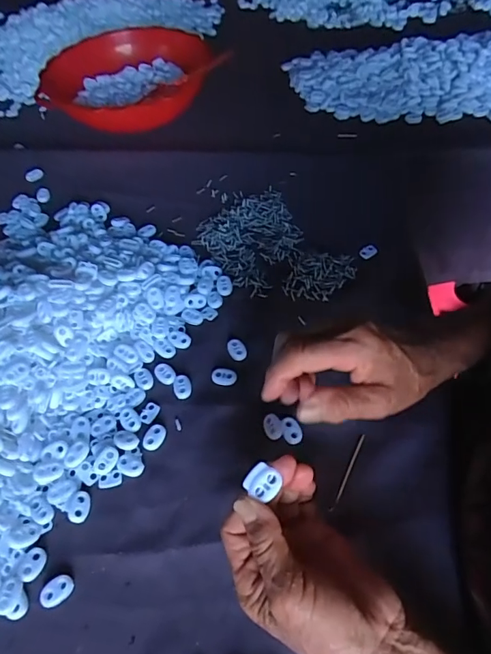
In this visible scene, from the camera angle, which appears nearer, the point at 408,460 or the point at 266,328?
the point at 408,460

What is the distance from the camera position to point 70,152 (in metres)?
0.63

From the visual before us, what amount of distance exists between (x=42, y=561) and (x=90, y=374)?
0.15 meters

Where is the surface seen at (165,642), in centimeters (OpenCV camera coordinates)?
(-5.2, 20.6, 30.4)

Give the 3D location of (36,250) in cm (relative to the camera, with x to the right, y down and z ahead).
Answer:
(-22.1, -8.1, 49.2)

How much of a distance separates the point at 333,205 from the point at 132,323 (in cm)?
39.4

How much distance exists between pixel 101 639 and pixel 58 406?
0.581 feet

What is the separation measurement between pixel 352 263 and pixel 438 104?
0.34 meters

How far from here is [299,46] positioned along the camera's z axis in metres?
0.87

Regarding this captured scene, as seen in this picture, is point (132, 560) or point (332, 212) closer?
point (132, 560)

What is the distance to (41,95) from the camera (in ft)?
2.08

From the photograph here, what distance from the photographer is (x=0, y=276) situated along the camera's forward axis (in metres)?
0.45

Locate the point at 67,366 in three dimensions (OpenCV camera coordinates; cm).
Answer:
(-15.4, 3.4, 40.3)

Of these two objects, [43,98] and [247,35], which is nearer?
[43,98]

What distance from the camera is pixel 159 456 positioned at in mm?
377

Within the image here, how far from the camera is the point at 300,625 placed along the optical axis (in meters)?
0.23

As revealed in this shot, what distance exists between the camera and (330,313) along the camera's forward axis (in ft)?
1.48

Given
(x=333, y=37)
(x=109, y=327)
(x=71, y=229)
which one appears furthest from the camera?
(x=333, y=37)

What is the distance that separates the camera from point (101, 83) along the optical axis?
73.2 centimetres

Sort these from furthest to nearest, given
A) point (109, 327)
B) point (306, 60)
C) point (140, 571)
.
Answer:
1. point (306, 60)
2. point (109, 327)
3. point (140, 571)

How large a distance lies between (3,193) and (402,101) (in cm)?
55.4

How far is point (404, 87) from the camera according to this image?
0.67 metres

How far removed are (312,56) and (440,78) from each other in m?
0.21
